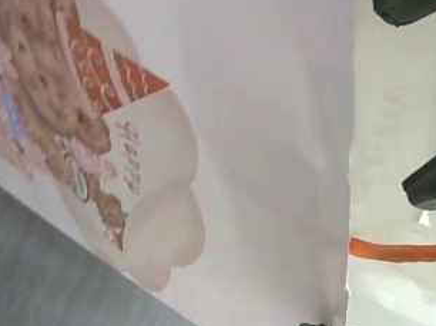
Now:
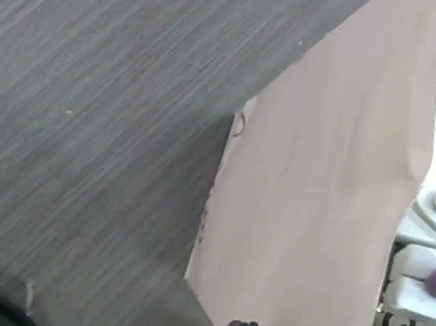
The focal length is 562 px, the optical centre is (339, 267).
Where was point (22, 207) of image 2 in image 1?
out of view
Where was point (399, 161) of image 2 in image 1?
moved
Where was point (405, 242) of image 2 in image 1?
moved
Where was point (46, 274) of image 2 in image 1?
out of view
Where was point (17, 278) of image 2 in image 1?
out of view
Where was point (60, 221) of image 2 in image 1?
out of view
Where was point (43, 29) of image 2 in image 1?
out of view
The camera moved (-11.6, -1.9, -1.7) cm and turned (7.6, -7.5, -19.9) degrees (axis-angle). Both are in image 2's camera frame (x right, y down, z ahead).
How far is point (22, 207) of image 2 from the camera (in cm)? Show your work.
In image 1: out of view, so can't triangulate
Depth by eye: about 31.9 cm
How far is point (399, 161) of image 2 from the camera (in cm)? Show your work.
In image 1: it moved, so can't triangulate
Depth by eye: about 12.6 cm
